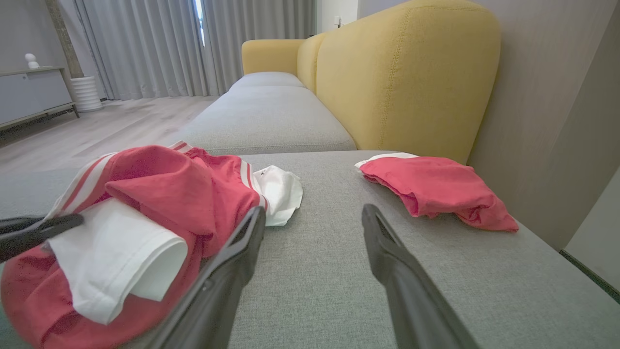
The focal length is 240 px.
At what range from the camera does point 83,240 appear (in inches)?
7.20

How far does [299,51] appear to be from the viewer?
7.765 ft

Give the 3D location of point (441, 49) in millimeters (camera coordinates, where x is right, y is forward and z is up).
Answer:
(299, 534, 330)

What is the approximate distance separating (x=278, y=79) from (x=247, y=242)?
2.092 m

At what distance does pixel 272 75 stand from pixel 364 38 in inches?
64.53

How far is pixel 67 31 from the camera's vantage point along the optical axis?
241.7 centimetres

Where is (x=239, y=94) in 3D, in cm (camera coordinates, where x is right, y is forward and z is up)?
(-35.1, 117.2, 48.8)

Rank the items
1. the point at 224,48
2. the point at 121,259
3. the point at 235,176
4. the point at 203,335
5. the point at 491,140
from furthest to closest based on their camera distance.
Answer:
the point at 224,48, the point at 491,140, the point at 235,176, the point at 121,259, the point at 203,335

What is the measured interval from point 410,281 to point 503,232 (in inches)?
11.64

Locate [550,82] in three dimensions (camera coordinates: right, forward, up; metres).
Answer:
(0.511, 0.481, 0.236)

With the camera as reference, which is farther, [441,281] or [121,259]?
[441,281]

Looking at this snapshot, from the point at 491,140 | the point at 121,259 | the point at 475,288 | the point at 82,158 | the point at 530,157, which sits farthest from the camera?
the point at 82,158

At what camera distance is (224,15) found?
3.022 metres

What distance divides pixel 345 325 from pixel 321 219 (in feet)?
0.411

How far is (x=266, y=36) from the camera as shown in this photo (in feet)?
10.496

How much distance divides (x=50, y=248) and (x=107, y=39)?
421.6 cm

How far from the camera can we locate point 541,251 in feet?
0.860

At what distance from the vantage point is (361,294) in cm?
20.8

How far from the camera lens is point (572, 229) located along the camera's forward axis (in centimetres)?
52.1

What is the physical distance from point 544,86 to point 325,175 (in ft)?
1.755

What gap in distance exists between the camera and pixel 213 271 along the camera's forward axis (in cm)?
7.3

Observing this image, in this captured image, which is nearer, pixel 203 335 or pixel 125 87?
pixel 203 335
